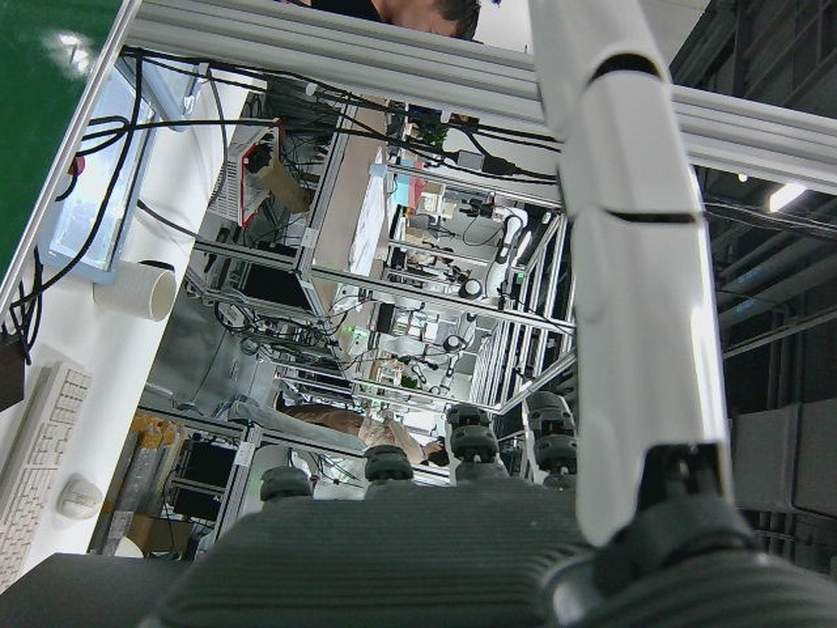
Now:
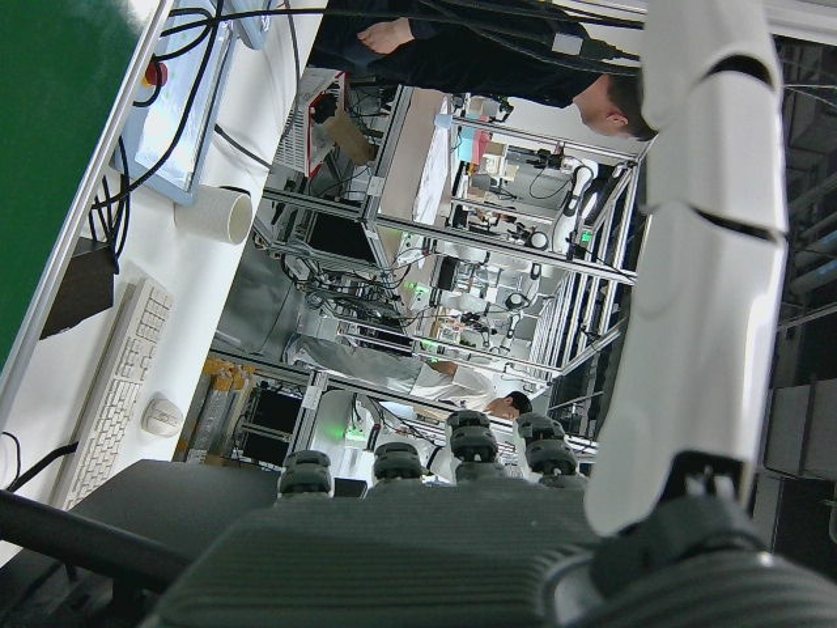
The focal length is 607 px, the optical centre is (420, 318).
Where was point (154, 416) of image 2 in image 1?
[71, 499]
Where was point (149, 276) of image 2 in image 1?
[66, 357]
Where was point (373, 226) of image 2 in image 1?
[307, 277]
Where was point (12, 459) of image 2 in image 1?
out of view
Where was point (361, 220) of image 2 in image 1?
[295, 271]
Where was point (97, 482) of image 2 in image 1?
[6, 577]
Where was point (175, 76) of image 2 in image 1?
[93, 170]
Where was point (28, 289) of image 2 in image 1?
out of view
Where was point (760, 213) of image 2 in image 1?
moved
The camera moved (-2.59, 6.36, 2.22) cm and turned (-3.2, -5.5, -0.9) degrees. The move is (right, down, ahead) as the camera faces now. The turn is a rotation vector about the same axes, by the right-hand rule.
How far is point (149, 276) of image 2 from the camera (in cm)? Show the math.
Match in image 1: (66, 357)
Lens distortion: small
Without the rotation = (66, 357) rotated by (3.2, 5.5, 0.9) degrees = (140, 317)
Disparity in y = 317 - 276 = 41 px
Pixels from centre = 317 - 318 = -1 px
Depth = (focal length × move down - pixels from centre × move ahead) / disparity = (607 × 6.36 - (-1) × 2.22) / 41 = (3860.52 - (-2.22)) / 41 = 3862.74 / 41 = 94.2 cm
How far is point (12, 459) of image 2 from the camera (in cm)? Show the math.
Match in image 1: out of view, so can't triangulate
Depth ≈ 72.4 cm
